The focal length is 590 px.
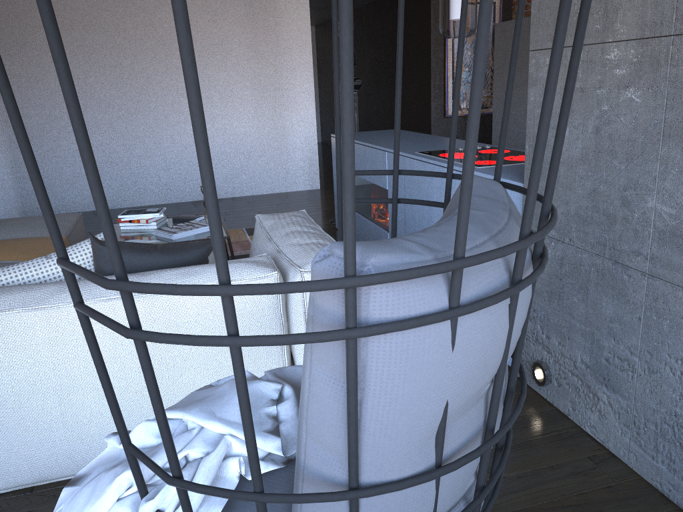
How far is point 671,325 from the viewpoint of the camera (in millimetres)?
1700

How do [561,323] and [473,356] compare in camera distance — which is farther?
[561,323]

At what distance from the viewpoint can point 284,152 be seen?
713cm

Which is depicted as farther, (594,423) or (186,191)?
(186,191)

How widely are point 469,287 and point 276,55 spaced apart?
6.66 meters

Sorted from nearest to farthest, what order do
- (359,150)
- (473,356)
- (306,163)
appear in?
1. (473,356)
2. (359,150)
3. (306,163)

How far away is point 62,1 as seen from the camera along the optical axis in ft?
20.0

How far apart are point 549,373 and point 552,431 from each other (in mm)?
236

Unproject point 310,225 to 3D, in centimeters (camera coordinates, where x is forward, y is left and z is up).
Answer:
(269, 14, 16)

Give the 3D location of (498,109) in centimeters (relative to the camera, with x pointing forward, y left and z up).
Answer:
(674, -179, 171)

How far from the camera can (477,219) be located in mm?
789

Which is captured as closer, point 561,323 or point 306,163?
point 561,323

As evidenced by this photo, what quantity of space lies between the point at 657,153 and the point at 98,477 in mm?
1611

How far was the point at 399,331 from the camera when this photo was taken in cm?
60

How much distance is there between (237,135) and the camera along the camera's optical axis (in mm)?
6923

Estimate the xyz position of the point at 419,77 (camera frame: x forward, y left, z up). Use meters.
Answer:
(7.73, -1.02, 2.39)

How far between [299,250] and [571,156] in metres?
1.03

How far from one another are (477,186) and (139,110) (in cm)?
632

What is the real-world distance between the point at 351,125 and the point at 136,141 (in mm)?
6658

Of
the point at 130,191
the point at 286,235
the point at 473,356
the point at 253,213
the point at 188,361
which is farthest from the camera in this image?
the point at 130,191

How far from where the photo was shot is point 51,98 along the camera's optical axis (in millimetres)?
6290

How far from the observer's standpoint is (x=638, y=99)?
1.72 m
